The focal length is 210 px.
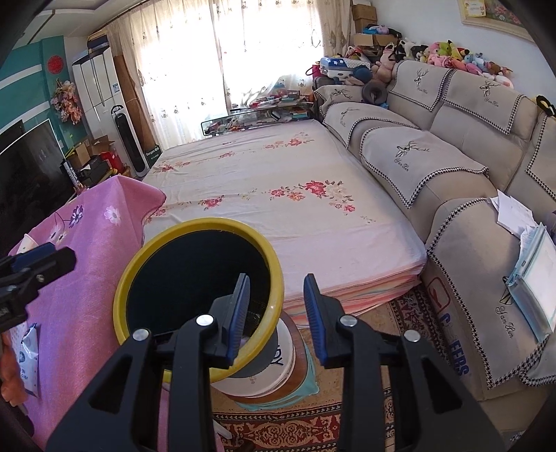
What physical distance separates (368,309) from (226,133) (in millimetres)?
2148

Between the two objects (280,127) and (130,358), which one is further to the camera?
(280,127)

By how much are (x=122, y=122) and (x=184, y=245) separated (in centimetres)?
229.5

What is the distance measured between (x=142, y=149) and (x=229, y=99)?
1.242 meters

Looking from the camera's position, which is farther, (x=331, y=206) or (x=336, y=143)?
(x=336, y=143)

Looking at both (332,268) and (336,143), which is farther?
(336,143)

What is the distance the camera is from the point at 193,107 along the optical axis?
2.225 meters

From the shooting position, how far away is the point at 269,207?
106.6 cm

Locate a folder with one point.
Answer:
(531, 264)

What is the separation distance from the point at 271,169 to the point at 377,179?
67.7 centimetres

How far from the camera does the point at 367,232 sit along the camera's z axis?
855 mm

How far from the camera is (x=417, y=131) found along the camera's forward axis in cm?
94.4

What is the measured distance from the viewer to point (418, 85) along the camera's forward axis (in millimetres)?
1077

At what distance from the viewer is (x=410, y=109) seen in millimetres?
1224

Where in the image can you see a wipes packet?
(27, 357)

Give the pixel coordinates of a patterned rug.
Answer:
[295,427]

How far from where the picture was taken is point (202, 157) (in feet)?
5.700

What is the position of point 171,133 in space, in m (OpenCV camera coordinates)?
(-1.368, -1.237, 2.353)

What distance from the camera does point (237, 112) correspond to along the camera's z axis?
88.81 inches

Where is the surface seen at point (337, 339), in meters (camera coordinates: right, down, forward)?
(0.023, 0.042, 0.070)
